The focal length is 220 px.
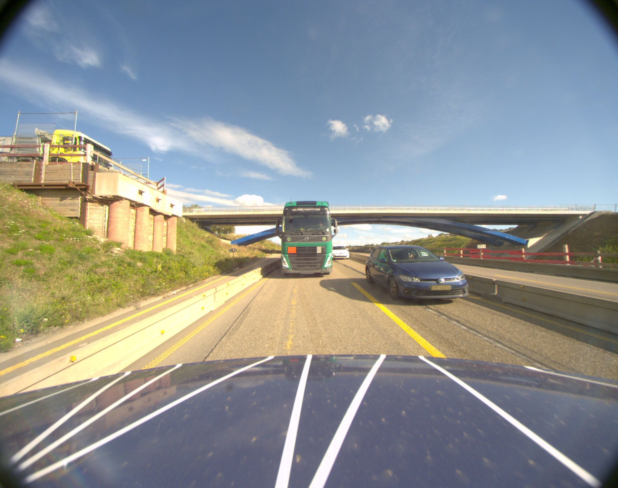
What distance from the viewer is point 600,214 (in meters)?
39.3

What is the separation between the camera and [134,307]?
19.1ft

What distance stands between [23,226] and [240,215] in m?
31.4

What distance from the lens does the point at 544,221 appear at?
45430 millimetres

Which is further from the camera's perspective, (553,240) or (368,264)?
(553,240)

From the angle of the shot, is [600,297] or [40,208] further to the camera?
[40,208]

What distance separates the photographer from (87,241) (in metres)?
10.2

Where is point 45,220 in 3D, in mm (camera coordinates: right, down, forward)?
(-12932, -1278, 10590)

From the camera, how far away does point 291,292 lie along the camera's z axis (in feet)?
25.3

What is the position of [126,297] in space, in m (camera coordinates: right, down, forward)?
(-5.49, 1.51, 6.49)

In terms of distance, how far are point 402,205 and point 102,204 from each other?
40.3 m

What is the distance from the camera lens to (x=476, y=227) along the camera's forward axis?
42817 millimetres

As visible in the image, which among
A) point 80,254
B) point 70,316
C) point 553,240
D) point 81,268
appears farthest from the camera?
point 553,240

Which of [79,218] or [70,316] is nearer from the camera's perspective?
[70,316]

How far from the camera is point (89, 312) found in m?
4.91

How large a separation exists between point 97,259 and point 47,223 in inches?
124

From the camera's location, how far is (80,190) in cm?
1132

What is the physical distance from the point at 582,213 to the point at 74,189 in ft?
231

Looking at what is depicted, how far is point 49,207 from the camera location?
37.7 feet

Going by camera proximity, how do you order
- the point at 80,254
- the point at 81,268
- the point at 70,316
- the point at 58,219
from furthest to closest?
the point at 58,219, the point at 80,254, the point at 81,268, the point at 70,316

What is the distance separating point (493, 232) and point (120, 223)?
184 feet

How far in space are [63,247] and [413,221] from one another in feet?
155

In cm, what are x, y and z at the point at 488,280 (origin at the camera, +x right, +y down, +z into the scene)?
(747, 140, 909)
